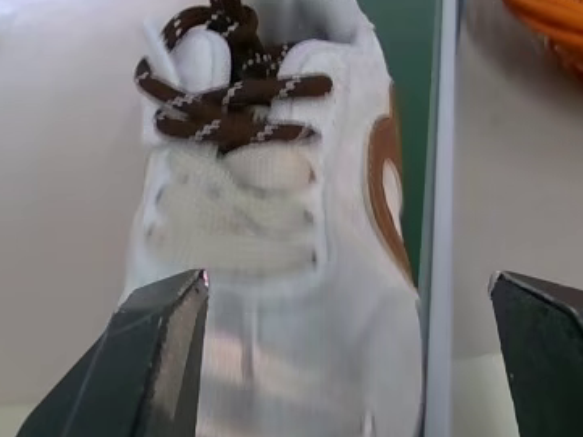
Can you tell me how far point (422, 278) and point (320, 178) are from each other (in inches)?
1.49

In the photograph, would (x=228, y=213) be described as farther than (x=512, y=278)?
Yes

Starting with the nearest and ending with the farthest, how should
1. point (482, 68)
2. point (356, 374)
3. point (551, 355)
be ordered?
point (551, 355) → point (356, 374) → point (482, 68)

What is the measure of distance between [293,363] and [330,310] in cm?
1.4

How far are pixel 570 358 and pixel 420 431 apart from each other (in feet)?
0.220

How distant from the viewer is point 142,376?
0.067 metres

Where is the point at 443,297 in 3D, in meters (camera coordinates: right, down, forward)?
(0.039, 0.020, 0.162)

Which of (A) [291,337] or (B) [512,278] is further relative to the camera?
(A) [291,337]

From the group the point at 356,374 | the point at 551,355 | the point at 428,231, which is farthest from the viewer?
the point at 428,231

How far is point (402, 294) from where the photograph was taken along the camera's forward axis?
5.66 inches

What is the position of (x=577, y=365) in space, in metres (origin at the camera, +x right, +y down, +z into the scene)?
(0.033, 0.017, 0.073)

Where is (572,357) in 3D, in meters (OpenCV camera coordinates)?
(0.033, 0.017, 0.074)

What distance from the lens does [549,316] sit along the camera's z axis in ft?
0.265

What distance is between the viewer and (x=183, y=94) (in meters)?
0.178

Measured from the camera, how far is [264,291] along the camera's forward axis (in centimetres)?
14.4

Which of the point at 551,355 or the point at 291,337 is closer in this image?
the point at 551,355

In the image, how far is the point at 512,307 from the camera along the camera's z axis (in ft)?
0.312

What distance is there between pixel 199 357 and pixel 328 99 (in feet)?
0.312

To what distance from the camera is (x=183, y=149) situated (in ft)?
0.550

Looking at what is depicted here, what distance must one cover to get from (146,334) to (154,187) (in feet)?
0.324

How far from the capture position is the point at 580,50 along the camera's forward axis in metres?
0.280

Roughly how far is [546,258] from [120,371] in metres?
0.230

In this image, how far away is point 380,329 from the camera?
13.9 cm
